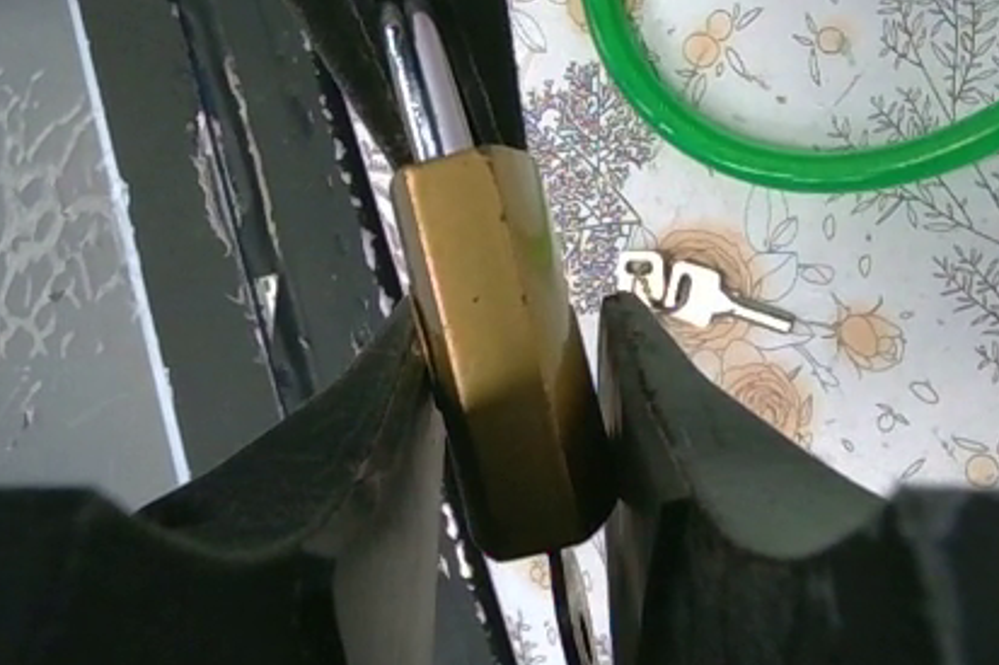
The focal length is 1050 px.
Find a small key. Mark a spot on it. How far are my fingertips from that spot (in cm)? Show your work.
Where the fingertips would meet: pixel (526, 310), depth ≈ 14.9 cm
Small key: pixel (697, 301), depth ≈ 33.2 cm
Ahead = object depth - fingertip depth = 33.2 - 14.9 = 18.3 cm
Right of the fingertips ≈ 5.3 cm
Down from the fingertips ≈ 2.0 cm
Distance = √(ahead² + right² + down²) = √(18.3² + 5.3² + 2.0²) = 19.2 cm
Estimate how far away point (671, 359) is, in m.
0.112
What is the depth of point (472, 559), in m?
0.367
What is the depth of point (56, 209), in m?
0.493
